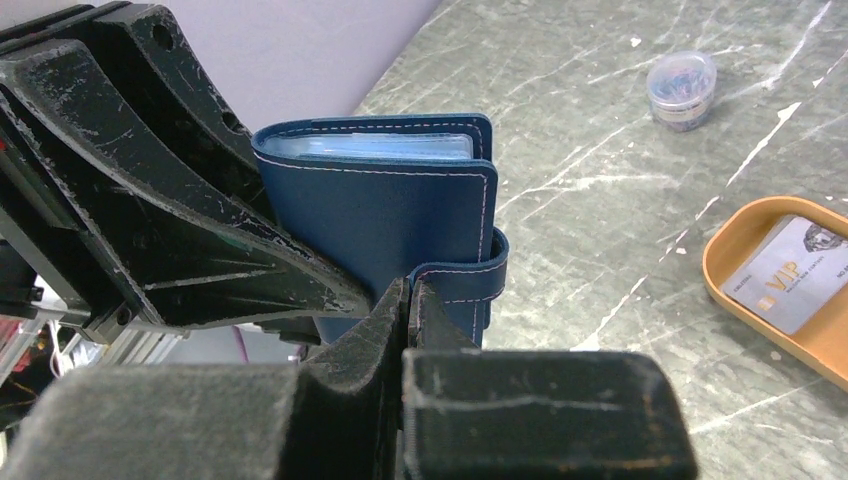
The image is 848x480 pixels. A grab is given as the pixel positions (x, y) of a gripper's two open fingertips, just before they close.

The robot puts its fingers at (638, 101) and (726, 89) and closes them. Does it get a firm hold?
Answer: Yes

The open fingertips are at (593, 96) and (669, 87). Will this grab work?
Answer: No

